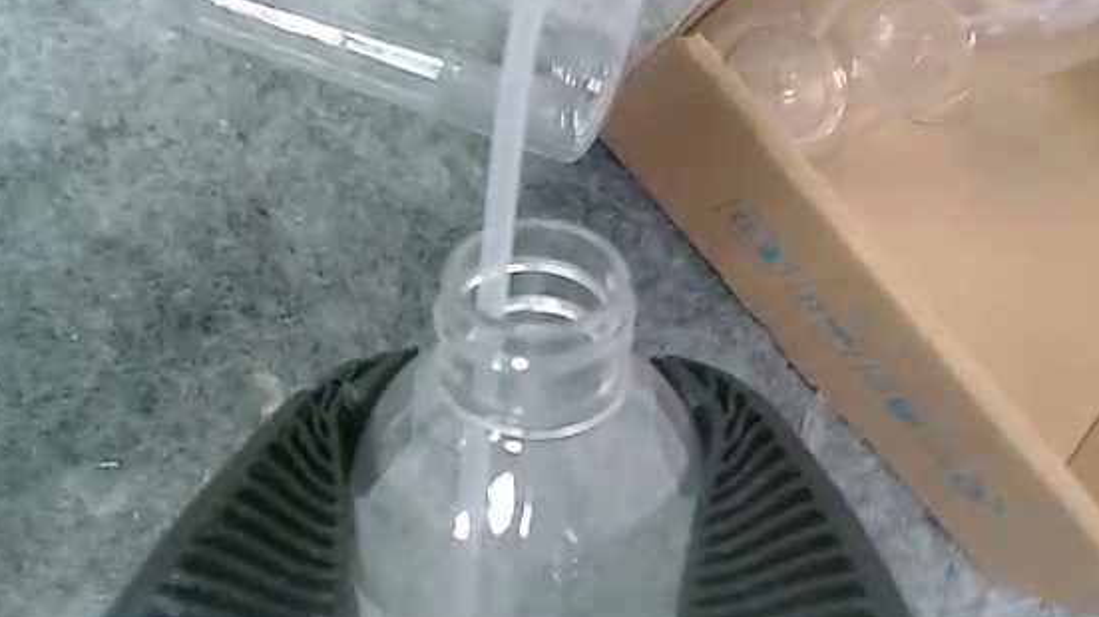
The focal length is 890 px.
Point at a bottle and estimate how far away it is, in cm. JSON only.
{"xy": [524, 480], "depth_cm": 10.5}
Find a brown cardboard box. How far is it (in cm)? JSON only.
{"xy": [980, 285], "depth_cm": 23.8}
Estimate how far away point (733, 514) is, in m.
0.098
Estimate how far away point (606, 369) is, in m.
0.106
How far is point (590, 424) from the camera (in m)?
0.106
